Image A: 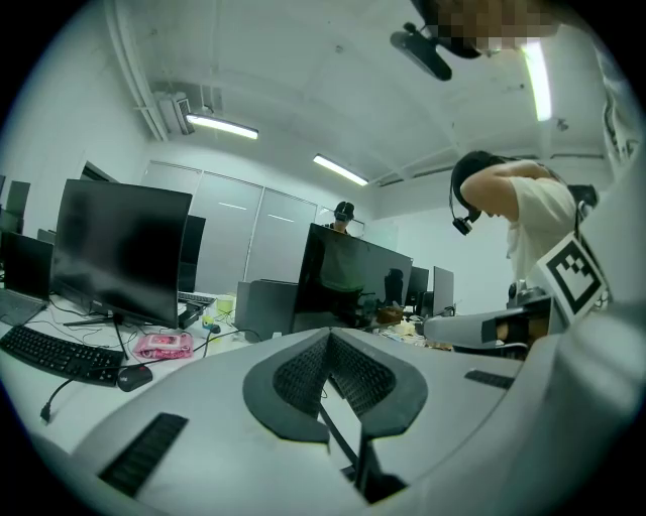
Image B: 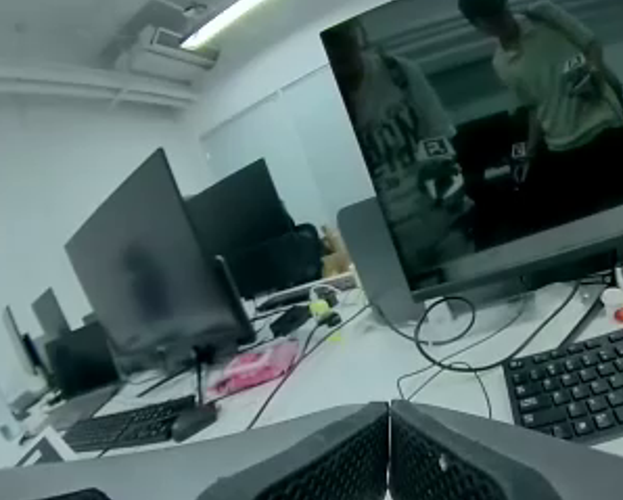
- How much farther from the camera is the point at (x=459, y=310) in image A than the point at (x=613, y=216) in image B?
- 1.70 m
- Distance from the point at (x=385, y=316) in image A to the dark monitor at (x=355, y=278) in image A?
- about 0.28 m
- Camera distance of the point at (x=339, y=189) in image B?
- about 3.05 m
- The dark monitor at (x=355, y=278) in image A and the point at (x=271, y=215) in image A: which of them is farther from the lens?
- the point at (x=271, y=215) in image A
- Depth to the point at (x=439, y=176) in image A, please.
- about 2.66 m
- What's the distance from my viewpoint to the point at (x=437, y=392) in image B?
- about 0.35 m
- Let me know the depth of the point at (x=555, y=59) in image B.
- about 0.24 m
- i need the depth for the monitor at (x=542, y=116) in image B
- about 0.27 m
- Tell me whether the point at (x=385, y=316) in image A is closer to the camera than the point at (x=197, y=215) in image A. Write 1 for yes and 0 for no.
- 1
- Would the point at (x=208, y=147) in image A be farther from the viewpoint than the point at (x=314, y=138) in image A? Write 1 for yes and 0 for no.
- 0
